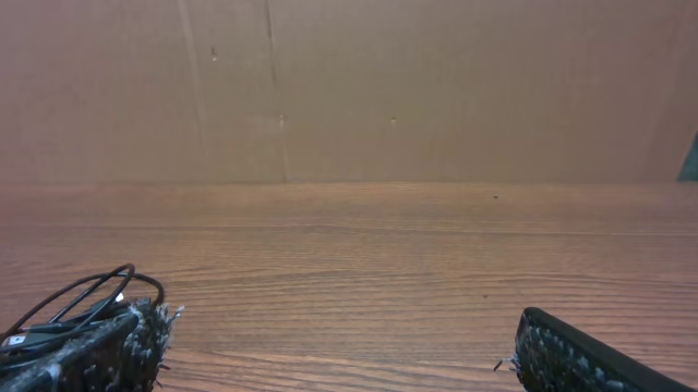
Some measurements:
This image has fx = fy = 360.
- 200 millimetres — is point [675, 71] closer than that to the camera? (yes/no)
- No
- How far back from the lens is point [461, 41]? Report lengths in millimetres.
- 531 millimetres
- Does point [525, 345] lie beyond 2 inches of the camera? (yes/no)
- Yes
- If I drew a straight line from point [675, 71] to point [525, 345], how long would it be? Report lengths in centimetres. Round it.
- 65 centimetres
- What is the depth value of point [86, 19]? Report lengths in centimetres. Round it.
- 57 centimetres
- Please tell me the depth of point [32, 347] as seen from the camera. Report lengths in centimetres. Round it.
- 30 centimetres
